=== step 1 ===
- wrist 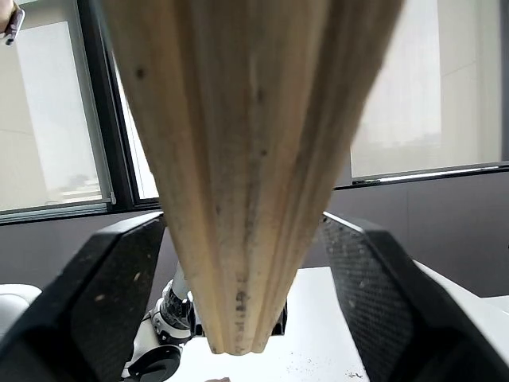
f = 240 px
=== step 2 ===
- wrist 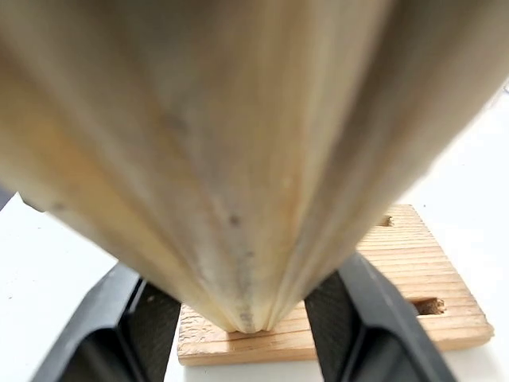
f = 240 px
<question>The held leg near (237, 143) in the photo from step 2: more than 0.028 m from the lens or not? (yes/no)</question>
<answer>yes</answer>
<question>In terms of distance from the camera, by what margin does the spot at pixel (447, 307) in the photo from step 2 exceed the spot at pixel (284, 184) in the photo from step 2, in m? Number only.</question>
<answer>0.129</answer>
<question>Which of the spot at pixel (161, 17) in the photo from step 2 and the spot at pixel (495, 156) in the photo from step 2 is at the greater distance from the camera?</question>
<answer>spot at pixel (495, 156) in the photo from step 2</answer>
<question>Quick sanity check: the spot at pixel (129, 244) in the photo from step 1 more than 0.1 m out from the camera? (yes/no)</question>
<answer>no</answer>
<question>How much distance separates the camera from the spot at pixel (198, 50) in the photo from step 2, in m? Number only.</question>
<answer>0.033</answer>
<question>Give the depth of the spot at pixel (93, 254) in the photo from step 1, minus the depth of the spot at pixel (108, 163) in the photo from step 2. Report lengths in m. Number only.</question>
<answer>0.023</answer>
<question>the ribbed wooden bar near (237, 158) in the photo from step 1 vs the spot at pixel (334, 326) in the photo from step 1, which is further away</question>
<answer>spot at pixel (334, 326) in the photo from step 1</answer>
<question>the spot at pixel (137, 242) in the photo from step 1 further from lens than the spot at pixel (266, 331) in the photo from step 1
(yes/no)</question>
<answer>no</answer>
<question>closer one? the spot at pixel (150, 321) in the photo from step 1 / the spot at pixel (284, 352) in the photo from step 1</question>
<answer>spot at pixel (150, 321) in the photo from step 1</answer>
